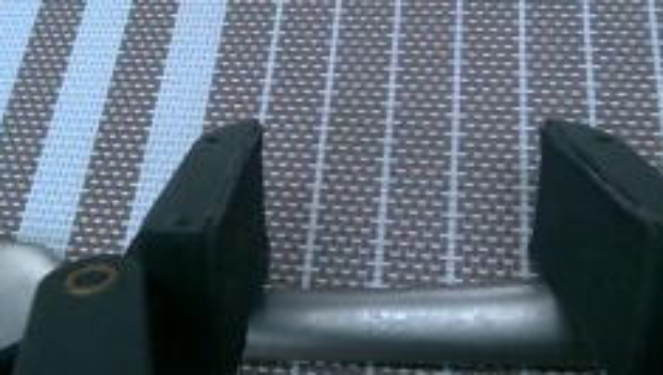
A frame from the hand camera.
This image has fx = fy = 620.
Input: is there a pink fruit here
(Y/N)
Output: N
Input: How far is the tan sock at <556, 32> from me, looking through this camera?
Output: I can't tell, because I don't see any tan sock.
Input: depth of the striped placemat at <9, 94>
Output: 5.3 inches, roughly.
